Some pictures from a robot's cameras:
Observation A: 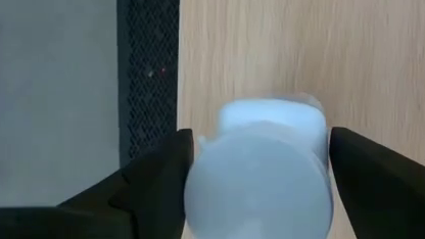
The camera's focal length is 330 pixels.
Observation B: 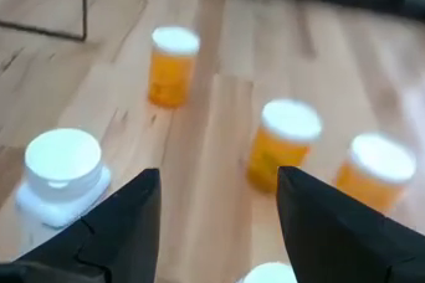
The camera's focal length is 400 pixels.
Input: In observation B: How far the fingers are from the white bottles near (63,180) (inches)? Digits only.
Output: 4.4
